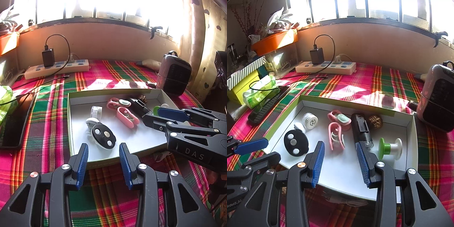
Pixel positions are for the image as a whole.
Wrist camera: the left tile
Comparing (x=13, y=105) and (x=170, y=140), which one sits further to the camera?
(x=13, y=105)

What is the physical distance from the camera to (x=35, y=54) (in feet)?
1.166

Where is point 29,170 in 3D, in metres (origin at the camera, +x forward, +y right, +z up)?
(0.113, -0.131, -0.090)

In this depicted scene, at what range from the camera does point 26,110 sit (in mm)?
182

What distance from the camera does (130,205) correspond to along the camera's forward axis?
10.9 centimetres

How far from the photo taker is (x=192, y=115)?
0.140m

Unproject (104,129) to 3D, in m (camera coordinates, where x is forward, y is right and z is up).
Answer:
(0.171, -0.014, -0.026)

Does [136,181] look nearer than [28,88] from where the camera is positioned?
Yes

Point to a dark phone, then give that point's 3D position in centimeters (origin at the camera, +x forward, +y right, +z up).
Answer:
(14, 122), at (15.7, -20.9, -1.6)

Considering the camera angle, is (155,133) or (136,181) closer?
(136,181)

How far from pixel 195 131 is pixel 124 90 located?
0.179m

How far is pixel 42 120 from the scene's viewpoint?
0.184m

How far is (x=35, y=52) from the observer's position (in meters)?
0.348

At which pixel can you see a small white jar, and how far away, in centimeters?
(96, 112), 18.6 centimeters

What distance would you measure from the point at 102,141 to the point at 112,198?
3.41 inches

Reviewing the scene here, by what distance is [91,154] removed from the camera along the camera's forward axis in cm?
15.6

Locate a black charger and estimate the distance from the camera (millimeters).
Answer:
[48, 57], 295 millimeters

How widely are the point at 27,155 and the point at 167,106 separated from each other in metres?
0.303

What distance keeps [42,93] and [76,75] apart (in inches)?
5.23

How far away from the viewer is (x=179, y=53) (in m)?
0.440
